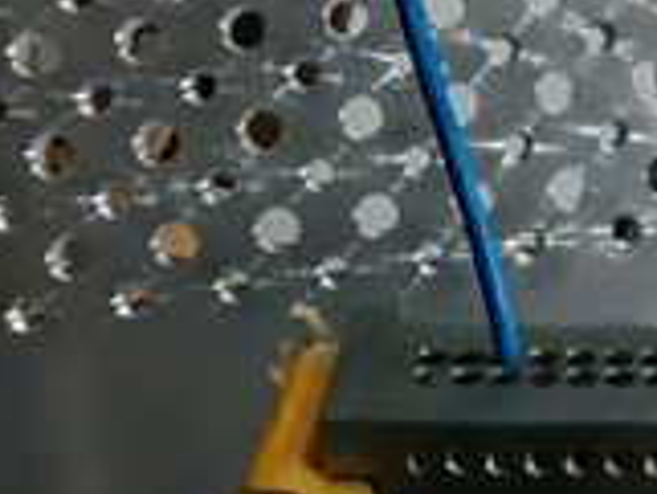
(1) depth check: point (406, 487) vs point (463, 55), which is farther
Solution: point (463, 55)
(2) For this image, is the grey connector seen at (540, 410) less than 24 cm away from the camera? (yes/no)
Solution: yes
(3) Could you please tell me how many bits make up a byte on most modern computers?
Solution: Eight bits
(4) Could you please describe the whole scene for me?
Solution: A shiny metal sheet full of round holes fills the upper part of the photo, above a plain grey area. At the lower right is a dark block with rows of small holes, and a thin blue wire or rod runs down to it from the top. A worn, yellow-orange piece with a frayed tip stands beside the block at the bottom.
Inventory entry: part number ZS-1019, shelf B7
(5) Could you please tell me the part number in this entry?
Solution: ZS-1019
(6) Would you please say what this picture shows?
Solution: It shows a close-up of a blue wire or rod reaching a dark block with rows of holes, with a perforated metal sheet and a yellow-orange piece nearby.
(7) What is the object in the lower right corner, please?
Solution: A dark block with rows of holes
